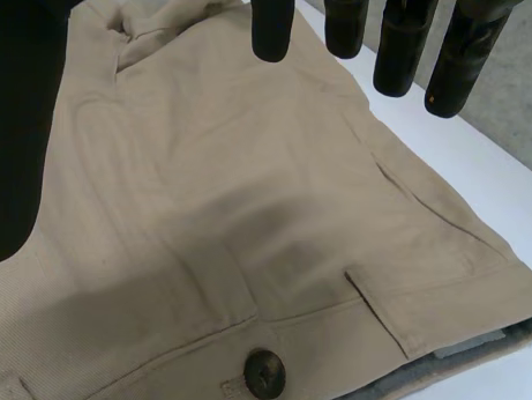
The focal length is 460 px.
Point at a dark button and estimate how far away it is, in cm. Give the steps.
Position in the image: (264, 372)
Endpoints: (264, 350), (264, 399)
Span in pixels = 399 − 350 = 49 px
Real span ≈ 1.8 cm
Depth = focal length × real span / span in pixels = 460 × 1.8 / 49 = 16.9 cm
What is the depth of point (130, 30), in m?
0.33
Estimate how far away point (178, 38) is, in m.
0.34
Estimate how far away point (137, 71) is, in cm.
29.7
